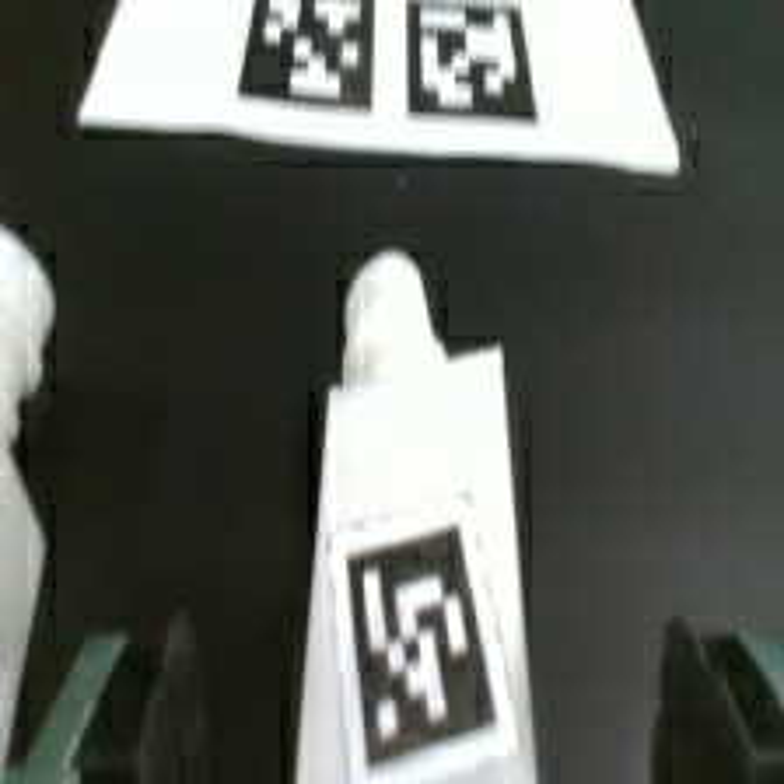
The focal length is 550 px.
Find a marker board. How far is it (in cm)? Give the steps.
Location: (386, 71)
Endpoints: (104, 49), (656, 88)
Size in pixels = sqrt((656 - 104)^2 + (88 - 49)^2) = 553 px
Actual size: about 21.2 cm
Depth = focal length * actual size / size in pixels = 550 * 21.2 / 553 = 21.1 cm
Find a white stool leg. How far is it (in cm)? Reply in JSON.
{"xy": [414, 526], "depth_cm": 9.5}
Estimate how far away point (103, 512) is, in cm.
13.3
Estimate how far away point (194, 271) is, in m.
0.166
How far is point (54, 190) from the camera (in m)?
0.177
